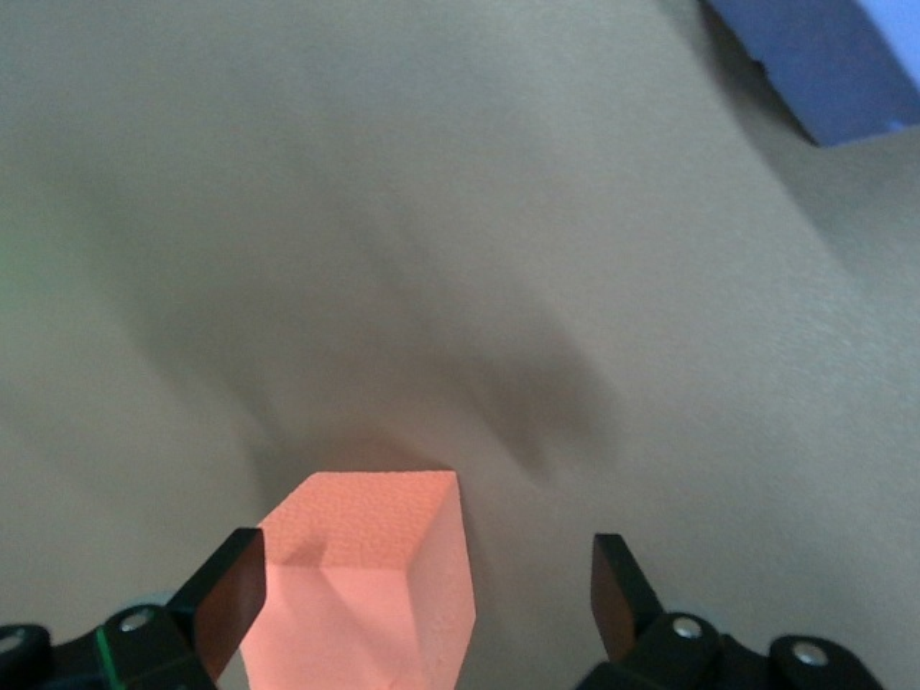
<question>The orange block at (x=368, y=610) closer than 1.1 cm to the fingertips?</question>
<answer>no</answer>
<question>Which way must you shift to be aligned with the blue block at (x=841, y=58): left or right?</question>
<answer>right</answer>
